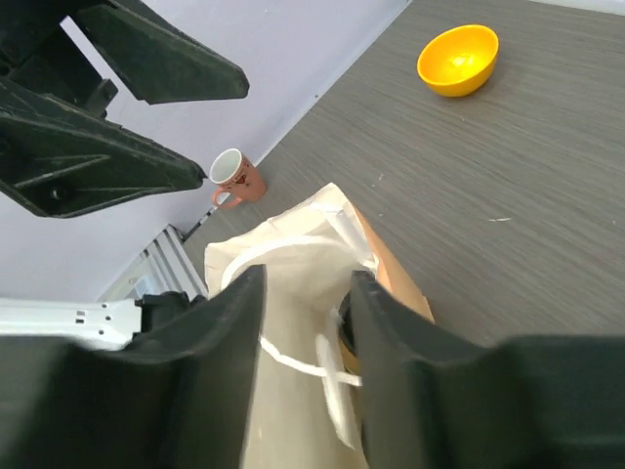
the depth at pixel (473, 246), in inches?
Depth: 18.5 inches.
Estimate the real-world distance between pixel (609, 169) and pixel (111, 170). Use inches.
~19.9 inches
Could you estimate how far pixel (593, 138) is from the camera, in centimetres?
Estimated at 45.6 centimetres.
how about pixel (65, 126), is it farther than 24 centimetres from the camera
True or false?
false
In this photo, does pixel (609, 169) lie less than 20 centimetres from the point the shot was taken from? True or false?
false
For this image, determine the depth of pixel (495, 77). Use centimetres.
Around 56.4 centimetres.
